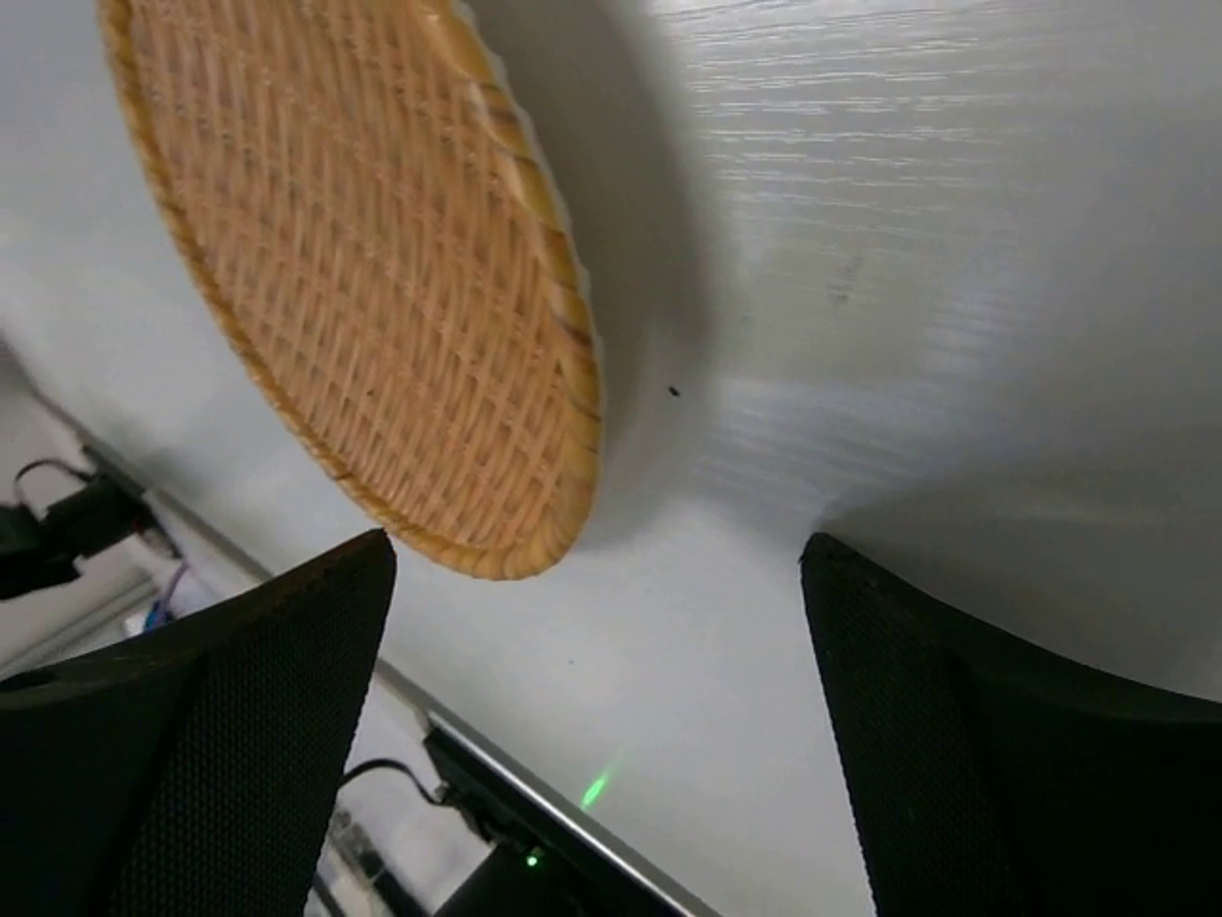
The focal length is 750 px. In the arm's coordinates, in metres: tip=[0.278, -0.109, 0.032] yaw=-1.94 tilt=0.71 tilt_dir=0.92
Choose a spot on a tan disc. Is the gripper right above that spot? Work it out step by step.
Tan disc: at (344, 268)
Going straight down, the gripper lands at: (669, 490)
Offset right in the image ~ -0.097 m
Offset up in the image ~ 0.026 m
Image right, in the arm's axes = (cos(yaw), sin(yaw)) = (cos(-1.94), sin(-1.94)) = (-0.361, -0.933)
Image up, in the arm's axes = (-sin(yaw), cos(yaw)) = (0.933, -0.361)
Move = offset right * image right + offset up * image up = -0.097 * (-0.361, -0.933) + 0.026 * (0.933, -0.361) = (0.059, 0.081) m
Goal = tip + move = (0.278, -0.109) + (0.059, 0.081) = (0.337, -0.028) m
Distance to move = sqrt(0.059**2 + 0.081**2) = 0.100 m
Lined up (within 0.02 m)? 0.100 >= 0.02, so no
